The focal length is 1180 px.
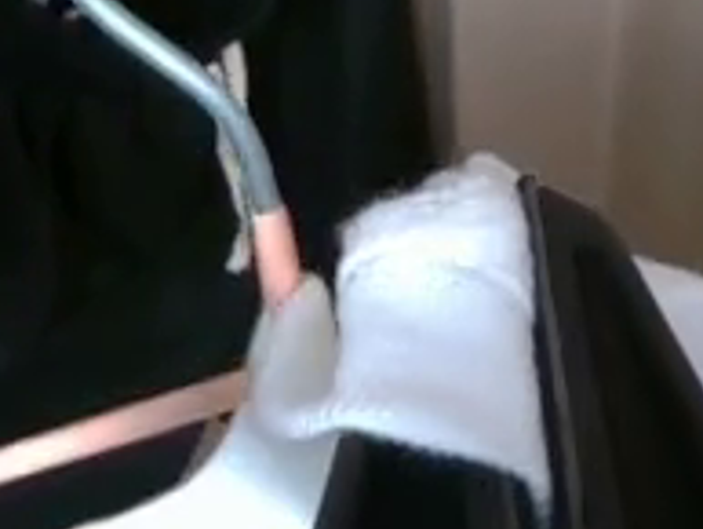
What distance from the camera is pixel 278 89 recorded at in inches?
26.44

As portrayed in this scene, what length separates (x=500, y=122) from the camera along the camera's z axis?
0.825 meters

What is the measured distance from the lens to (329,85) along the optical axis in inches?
27.26

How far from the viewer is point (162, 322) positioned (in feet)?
2.100

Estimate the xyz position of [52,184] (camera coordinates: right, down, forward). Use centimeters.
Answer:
(-14.1, -3.8, 57.1)

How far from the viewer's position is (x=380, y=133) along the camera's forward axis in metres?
0.754

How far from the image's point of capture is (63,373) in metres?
0.613

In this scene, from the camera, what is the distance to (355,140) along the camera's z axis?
0.723m

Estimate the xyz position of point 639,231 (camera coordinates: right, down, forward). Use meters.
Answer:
(0.214, -0.024, 0.860)

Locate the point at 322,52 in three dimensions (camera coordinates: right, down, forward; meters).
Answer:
(-0.015, -0.121, 0.682)

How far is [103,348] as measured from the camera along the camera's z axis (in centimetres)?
62.3

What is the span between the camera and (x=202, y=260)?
635 millimetres
